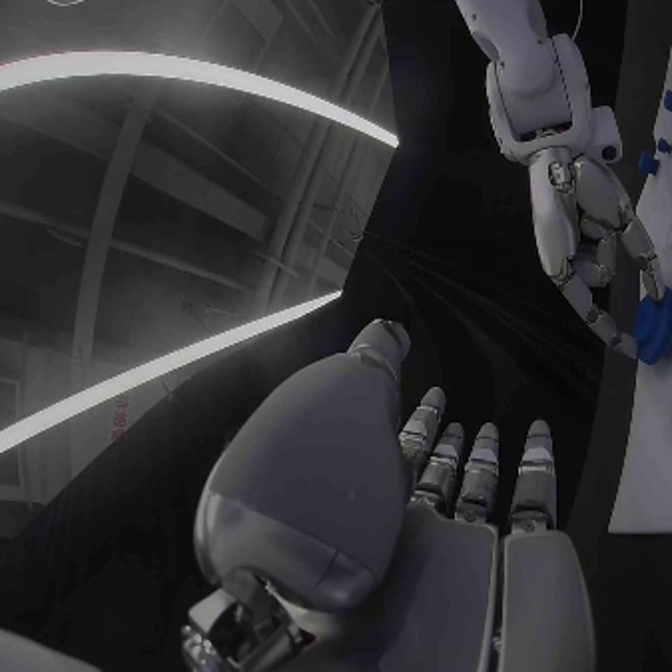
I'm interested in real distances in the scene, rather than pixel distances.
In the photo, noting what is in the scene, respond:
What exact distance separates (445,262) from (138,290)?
2.298 meters

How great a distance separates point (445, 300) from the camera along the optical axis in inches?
45.50

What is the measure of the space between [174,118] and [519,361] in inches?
102.90

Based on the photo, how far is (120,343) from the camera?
1.944 metres

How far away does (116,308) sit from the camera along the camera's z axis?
184.7cm

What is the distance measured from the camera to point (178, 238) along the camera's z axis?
2093mm

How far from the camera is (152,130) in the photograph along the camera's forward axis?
163.9cm

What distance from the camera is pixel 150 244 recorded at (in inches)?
75.63

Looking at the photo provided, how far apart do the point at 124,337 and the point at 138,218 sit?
31.81 inches

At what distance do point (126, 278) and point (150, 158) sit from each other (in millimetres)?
778

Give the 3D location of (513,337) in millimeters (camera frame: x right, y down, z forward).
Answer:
(673, 6, 907)

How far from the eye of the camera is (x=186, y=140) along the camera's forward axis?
1.883 meters

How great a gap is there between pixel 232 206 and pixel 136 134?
0.969 meters

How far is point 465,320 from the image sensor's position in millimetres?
1059

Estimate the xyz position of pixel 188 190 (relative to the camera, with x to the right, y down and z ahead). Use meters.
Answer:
(-1.186, -0.920, 1.903)

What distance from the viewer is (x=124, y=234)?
172.9 centimetres

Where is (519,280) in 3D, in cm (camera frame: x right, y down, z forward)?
(75.6, -18.7, 96.7)

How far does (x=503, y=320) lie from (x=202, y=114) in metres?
2.501
